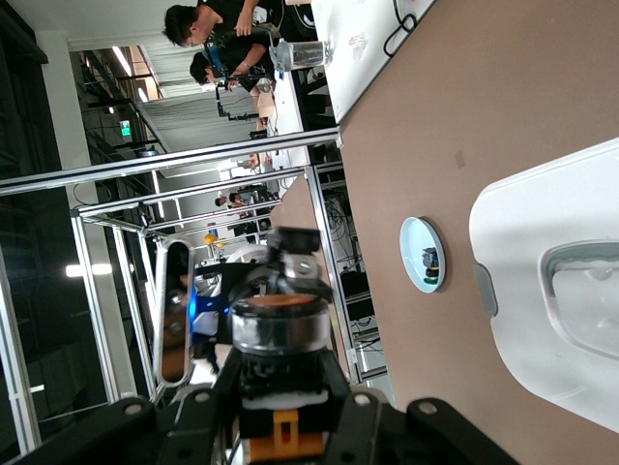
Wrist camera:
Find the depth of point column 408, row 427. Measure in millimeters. 104mm
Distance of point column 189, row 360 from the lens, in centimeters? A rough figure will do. 23cm
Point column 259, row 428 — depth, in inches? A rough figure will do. 5in
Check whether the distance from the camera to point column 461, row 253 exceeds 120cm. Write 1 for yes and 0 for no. 0
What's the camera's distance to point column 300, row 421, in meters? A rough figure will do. 0.12m
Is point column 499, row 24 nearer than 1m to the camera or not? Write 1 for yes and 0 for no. 1
